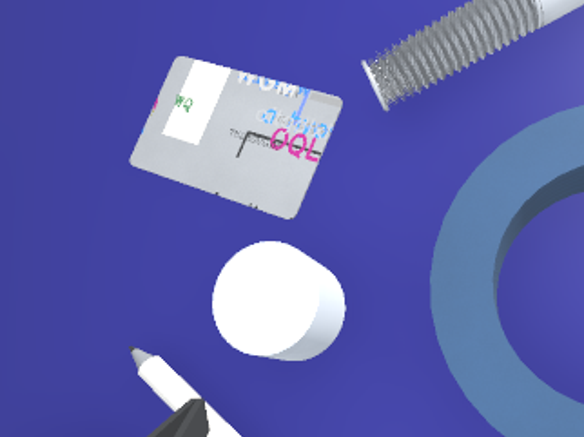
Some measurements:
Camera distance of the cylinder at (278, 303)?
181 millimetres
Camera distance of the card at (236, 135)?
242 millimetres
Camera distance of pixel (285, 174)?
227 millimetres
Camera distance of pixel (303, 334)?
174 millimetres
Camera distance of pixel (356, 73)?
229 millimetres
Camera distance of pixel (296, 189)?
222 millimetres
